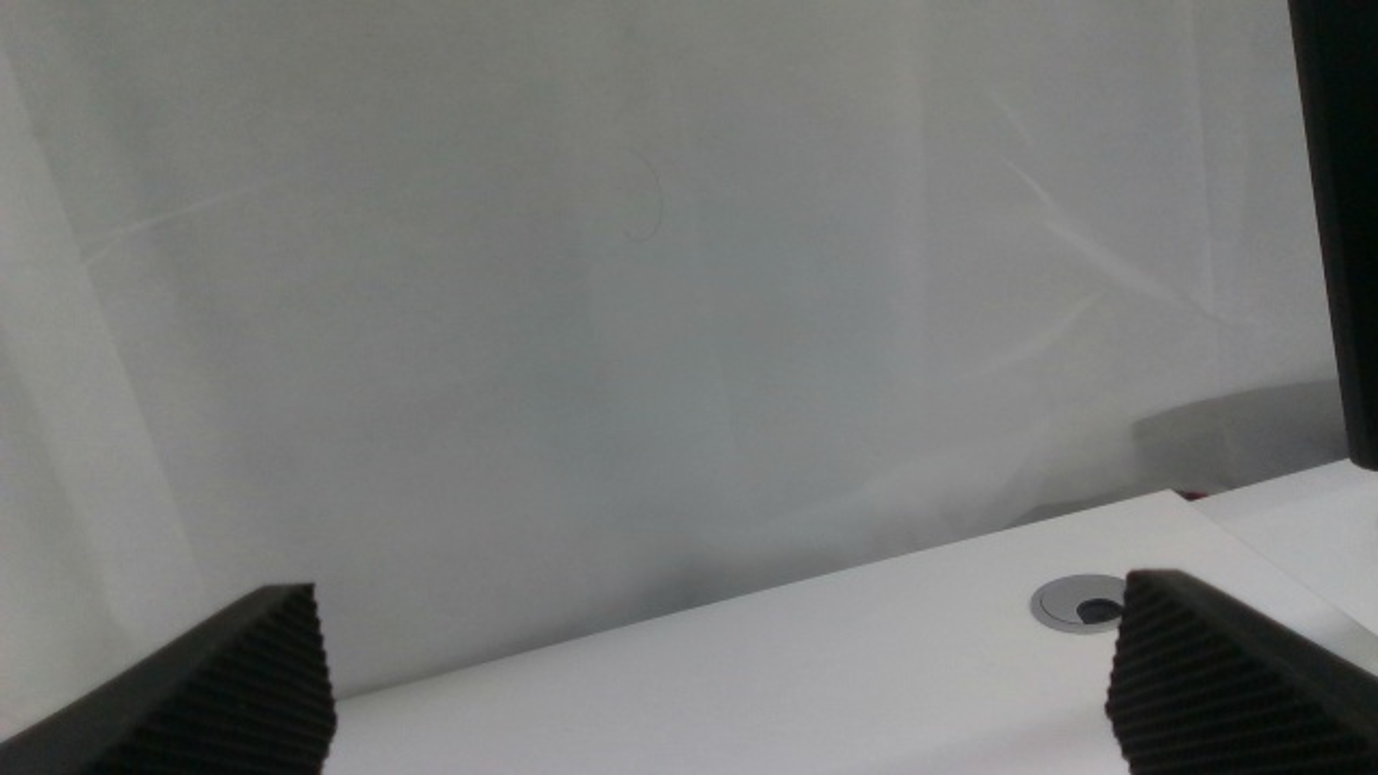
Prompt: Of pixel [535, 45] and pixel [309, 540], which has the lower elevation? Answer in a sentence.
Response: The one that's lower is pixel [309, 540].

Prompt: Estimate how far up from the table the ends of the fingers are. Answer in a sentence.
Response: To bring its tips level with the table, the hand must descend 22.2 centimetres.

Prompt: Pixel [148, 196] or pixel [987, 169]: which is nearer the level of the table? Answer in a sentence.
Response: Of pixel [148, 196] and pixel [987, 169], pixel [987, 169] is lower.

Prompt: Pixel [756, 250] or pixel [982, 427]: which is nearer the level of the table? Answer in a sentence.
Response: Of pixel [756, 250] and pixel [982, 427], pixel [982, 427] is lower.

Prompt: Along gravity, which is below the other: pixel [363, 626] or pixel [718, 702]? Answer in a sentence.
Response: Of pixel [363, 626] and pixel [718, 702], pixel [718, 702] is lower.

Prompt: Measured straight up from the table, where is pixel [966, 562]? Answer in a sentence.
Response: Relative to the table, the height of pixel [966, 562] is 0.0 centimetres.

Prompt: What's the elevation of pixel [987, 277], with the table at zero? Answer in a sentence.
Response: Measured up from the table, pixel [987, 277] is at 15.8 centimetres.

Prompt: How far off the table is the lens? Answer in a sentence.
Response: The lens's height over the table is 28.3 centimetres.

